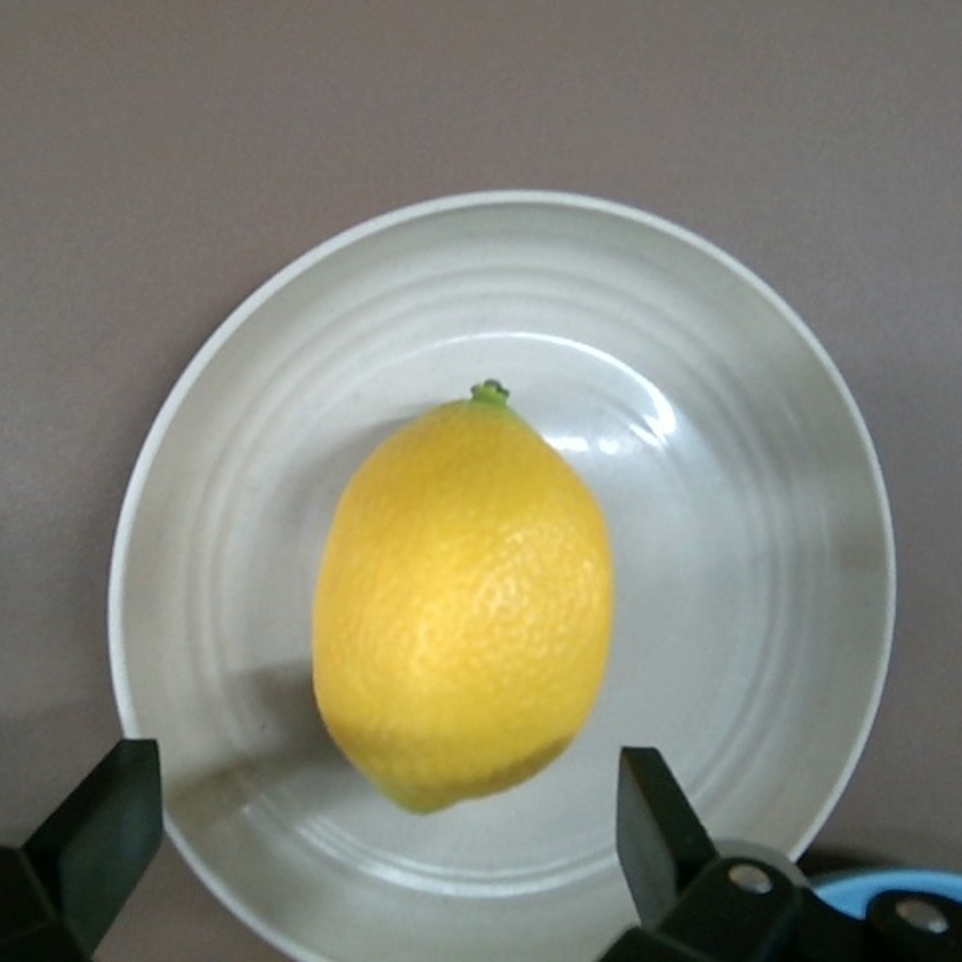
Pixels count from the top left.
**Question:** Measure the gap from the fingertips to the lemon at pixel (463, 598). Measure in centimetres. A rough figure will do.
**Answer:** 5cm

